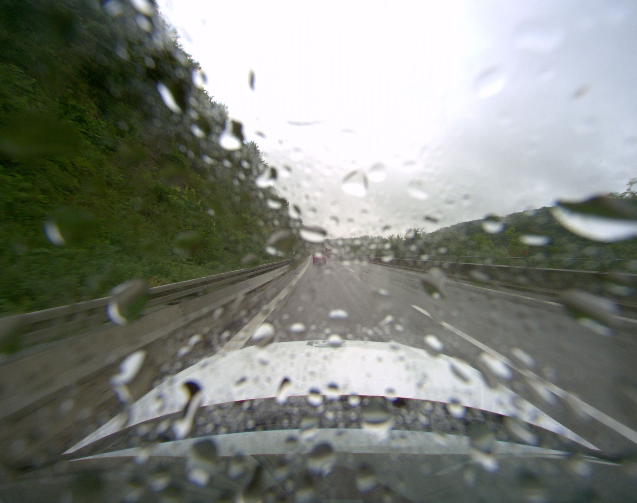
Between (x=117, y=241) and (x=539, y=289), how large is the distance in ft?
45.5

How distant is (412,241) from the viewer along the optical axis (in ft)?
111

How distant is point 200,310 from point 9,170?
20.2 feet

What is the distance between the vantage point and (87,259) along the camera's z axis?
5.56m

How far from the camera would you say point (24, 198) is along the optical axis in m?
5.57

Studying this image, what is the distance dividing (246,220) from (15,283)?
66.2ft

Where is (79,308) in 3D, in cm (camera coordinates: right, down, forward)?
(-412, 98, 404)

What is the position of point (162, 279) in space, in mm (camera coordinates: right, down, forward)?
(-4426, 795, 6571)

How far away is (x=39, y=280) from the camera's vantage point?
3.72 meters

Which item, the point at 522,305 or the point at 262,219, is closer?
the point at 522,305

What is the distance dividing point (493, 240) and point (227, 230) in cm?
2538

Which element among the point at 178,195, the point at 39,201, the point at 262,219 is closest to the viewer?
the point at 39,201

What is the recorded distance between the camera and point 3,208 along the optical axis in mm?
6088

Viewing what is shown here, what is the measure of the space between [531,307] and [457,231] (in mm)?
28838

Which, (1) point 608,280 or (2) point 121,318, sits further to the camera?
(1) point 608,280

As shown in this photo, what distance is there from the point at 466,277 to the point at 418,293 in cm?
572

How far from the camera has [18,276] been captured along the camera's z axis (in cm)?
384

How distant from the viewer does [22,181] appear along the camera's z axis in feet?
19.5

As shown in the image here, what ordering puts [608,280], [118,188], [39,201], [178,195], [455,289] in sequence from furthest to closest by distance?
[178,195] > [118,188] > [455,289] > [608,280] > [39,201]

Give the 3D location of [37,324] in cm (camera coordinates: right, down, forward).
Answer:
(-466, 119, 389)

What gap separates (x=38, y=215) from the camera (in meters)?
5.83

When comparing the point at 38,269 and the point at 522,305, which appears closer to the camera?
the point at 38,269

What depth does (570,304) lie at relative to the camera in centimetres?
668
